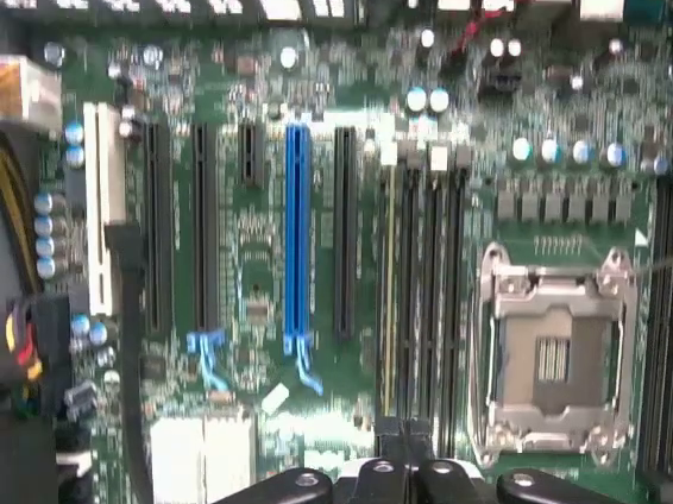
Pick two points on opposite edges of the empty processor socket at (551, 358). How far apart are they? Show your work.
True size ≈ 8.4 cm
Opposite edges: (548, 450), (555, 268)
Size in the image = sqrt((555 - 548)^2 + (450 - 268)^2) = 182 px
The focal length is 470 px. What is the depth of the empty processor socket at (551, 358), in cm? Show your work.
Depth = focal length * true size / size in the image = 470 * 8.4 / 182 = 21.7 cm
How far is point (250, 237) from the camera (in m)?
0.21
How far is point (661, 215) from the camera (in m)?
0.21
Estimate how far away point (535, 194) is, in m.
0.20
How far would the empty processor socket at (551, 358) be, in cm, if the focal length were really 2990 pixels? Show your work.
Depth = focal length * true size / size in the image = 2990 * 8.4 / 182 = 138.0 cm
